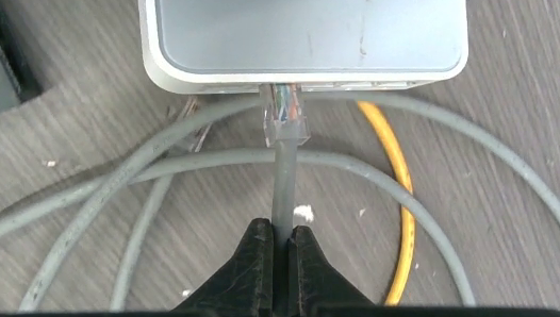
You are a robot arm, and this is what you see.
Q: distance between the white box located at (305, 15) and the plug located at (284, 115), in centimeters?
2.9 cm
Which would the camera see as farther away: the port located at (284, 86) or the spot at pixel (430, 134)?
the spot at pixel (430, 134)
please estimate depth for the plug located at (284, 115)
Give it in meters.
0.134 m
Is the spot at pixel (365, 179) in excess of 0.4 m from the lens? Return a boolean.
false
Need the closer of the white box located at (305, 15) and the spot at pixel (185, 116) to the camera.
the white box located at (305, 15)
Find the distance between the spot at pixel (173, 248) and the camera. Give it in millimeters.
195 mm
